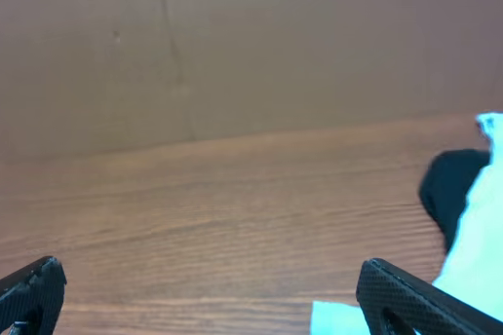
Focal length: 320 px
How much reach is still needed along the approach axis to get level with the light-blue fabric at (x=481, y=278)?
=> Looks like 150 mm.
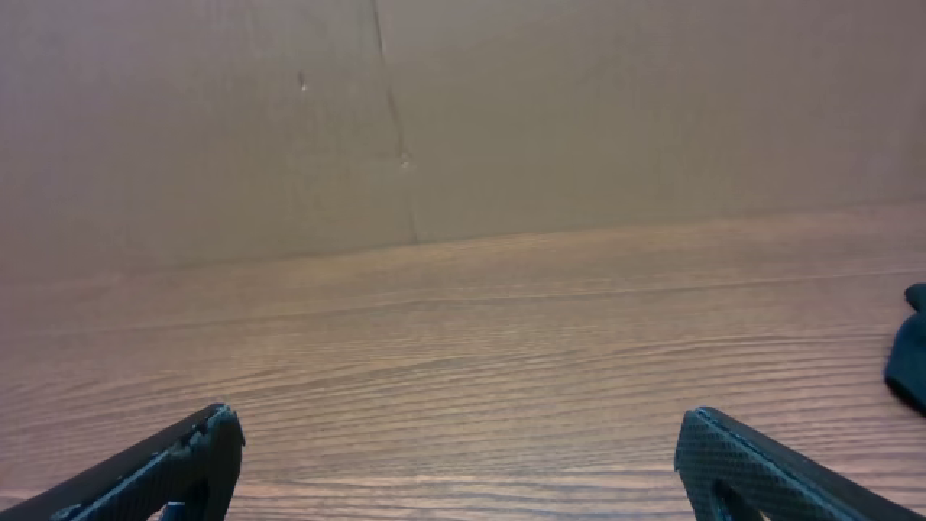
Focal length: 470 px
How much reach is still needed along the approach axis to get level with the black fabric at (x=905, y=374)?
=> Looks like 187 mm.
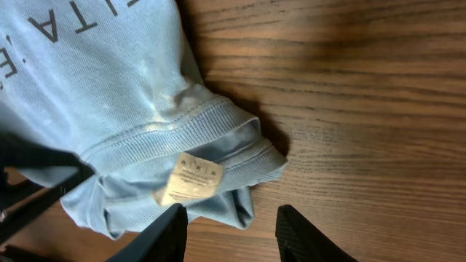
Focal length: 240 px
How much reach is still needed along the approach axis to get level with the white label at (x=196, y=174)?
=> Looks like 53 mm.
